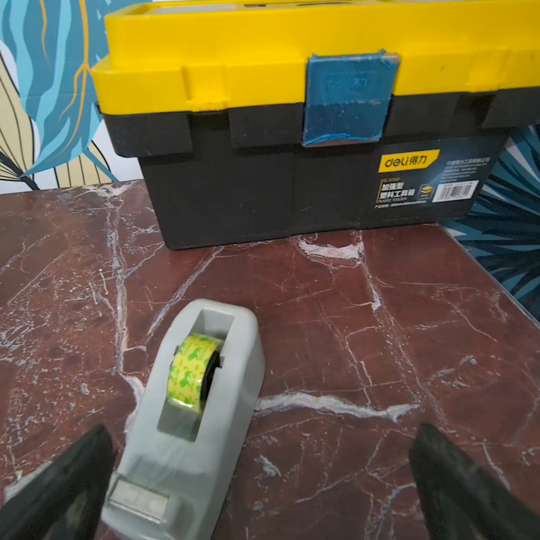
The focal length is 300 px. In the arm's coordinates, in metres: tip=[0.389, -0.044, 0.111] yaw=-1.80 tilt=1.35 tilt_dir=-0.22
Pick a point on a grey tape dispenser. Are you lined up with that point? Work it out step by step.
Grey tape dispenser: pixel (191, 398)
Spot straight below the gripper: (266, 526)
Offset right in the image ~ -0.037 m
Offset up in the image ~ 0.036 m
Image right, in the arm's axes = (cos(yaw), sin(yaw)) = (cos(-1.80), sin(-1.80)) = (-0.227, -0.974)
Image up, in the arm's axes = (-sin(yaw), cos(yaw)) = (0.974, -0.227)
Move = offset right * image right + offset up * image up = -0.037 * (-0.227, -0.974) + 0.036 * (0.974, -0.227) = (0.043, 0.028) m
Goal = tip + move = (0.389, -0.044) + (0.043, 0.028) = (0.432, -0.016) m
Length of the move = sqrt(0.043**2 + 0.028**2) = 0.051 m
Lined up (within 0.02 m)? 0.051 >= 0.02, so no
